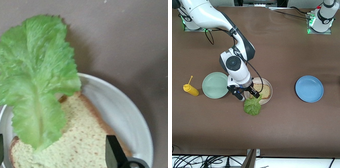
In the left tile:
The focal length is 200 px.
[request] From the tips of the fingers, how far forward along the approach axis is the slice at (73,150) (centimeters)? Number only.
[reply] 7.9
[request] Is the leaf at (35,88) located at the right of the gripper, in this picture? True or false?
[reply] false
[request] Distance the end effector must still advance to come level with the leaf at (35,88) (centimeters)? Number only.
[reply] 5.1
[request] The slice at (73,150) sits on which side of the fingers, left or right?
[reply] right
